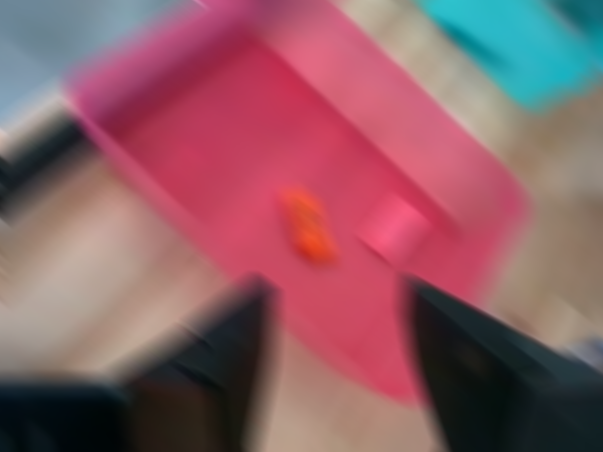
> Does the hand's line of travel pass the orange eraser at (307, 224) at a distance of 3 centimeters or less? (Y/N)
N.
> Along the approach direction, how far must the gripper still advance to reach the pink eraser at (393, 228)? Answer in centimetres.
20.4 centimeters.
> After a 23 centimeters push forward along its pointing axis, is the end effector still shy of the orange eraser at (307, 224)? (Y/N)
N.
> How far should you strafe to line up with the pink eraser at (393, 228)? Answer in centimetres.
Right by 5.5 centimeters.
